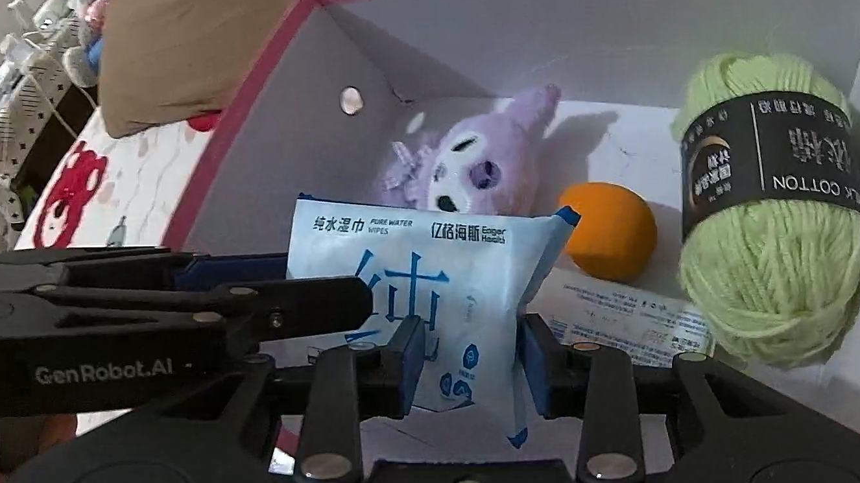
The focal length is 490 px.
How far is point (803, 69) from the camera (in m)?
0.14
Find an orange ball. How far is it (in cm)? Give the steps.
Position in the image: (613, 241)
Opposite edges: (608, 183), (608, 280)
Span in the image = 280 - 183 = 97 px
Actual span ≈ 4.0 cm
Depth = focal length * actual span / span in the image = 490 * 4.0 / 97 = 20.2 cm
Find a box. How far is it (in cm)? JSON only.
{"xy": [617, 22], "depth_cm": 19.0}
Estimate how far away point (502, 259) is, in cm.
13.6
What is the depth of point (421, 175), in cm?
24.0
